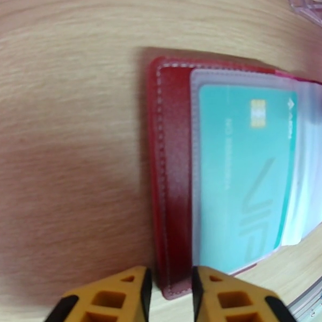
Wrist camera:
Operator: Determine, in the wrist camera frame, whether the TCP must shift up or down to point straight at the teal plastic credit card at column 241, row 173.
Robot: up
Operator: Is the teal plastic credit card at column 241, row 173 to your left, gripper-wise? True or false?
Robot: false
